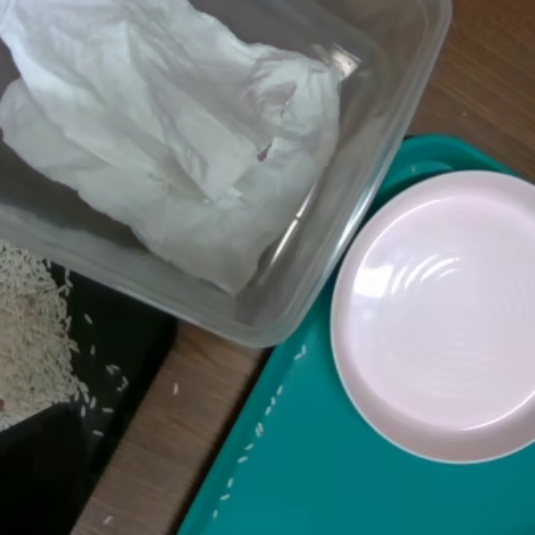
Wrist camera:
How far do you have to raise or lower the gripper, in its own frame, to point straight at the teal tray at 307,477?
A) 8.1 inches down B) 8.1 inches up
A
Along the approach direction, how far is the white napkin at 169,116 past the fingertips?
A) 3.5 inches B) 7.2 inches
B
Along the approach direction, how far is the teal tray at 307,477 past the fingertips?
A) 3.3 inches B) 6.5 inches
B
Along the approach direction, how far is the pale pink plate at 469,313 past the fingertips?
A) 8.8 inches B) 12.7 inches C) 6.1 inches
A
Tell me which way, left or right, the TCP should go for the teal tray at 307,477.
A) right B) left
B
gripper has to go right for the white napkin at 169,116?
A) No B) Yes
A
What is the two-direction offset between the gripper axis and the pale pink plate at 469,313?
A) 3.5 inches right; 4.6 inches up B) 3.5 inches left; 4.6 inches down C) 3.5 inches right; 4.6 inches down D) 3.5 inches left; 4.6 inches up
C
